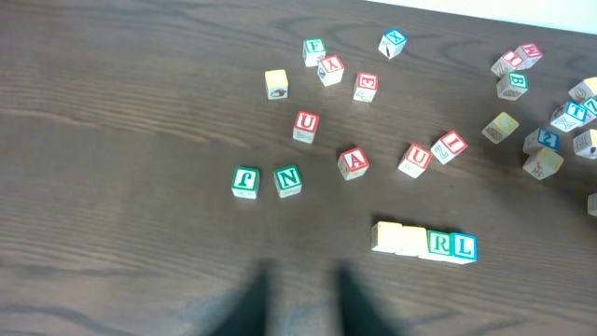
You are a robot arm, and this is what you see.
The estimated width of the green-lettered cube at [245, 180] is 3.1 centimeters.
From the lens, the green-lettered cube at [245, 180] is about 37.7 centimeters away.
